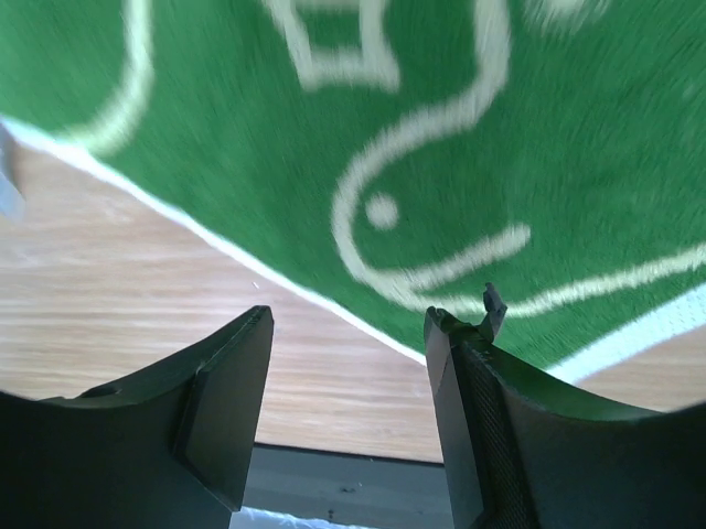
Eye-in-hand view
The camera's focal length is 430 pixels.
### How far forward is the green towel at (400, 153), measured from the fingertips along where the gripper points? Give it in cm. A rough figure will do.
3

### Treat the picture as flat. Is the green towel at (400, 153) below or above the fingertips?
above

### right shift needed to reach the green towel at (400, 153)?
yes

